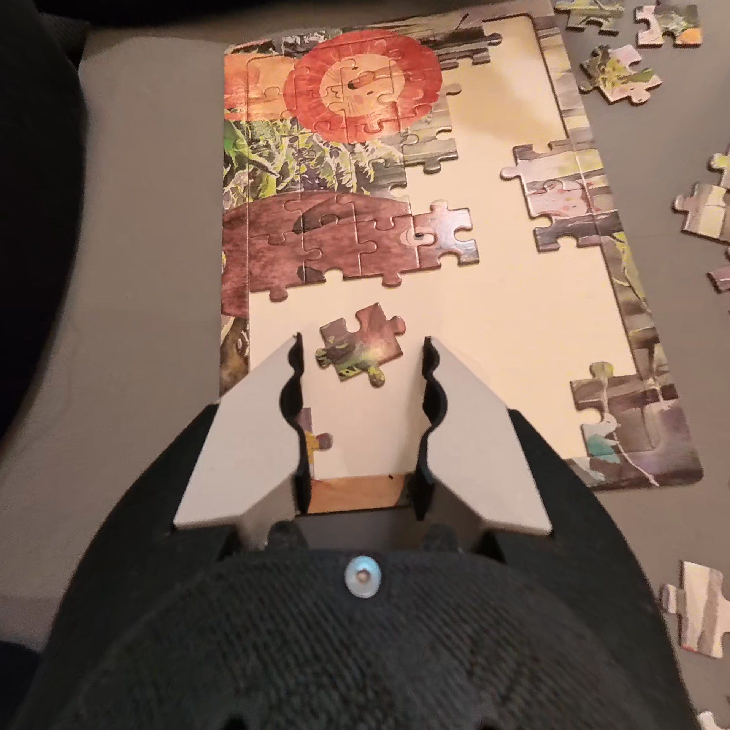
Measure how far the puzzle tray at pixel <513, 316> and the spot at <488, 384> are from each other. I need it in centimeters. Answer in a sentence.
The distance is about 3.8 cm.
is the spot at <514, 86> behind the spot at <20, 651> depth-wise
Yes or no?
Yes
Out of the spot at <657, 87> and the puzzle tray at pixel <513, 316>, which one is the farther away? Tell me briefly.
the spot at <657, 87>
